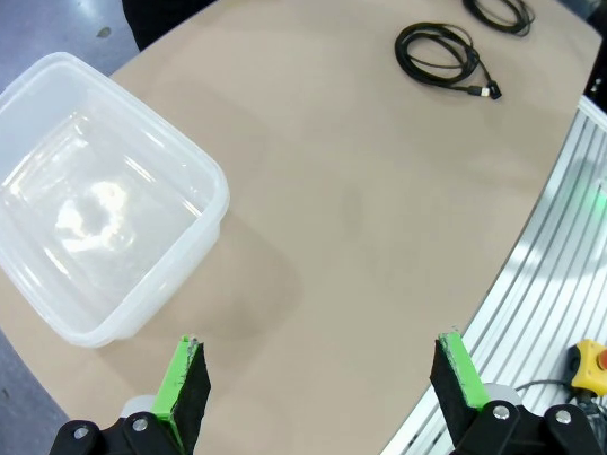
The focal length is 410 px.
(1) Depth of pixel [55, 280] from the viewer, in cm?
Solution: 42 cm
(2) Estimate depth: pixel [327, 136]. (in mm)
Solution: 522 mm
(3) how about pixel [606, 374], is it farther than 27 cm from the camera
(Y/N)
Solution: Y
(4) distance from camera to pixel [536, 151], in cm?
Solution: 55 cm
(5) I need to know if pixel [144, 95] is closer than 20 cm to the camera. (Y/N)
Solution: N
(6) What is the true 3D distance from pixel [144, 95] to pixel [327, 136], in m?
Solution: 0.27 m
